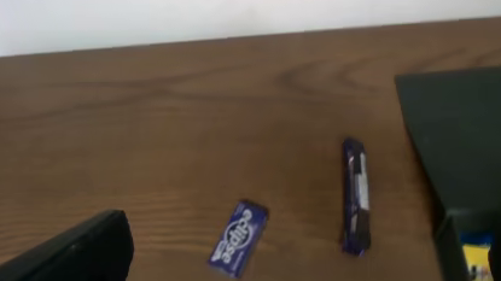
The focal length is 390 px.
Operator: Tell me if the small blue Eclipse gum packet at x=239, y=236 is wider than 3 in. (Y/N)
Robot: N.
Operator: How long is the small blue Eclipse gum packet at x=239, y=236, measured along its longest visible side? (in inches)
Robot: 3.2
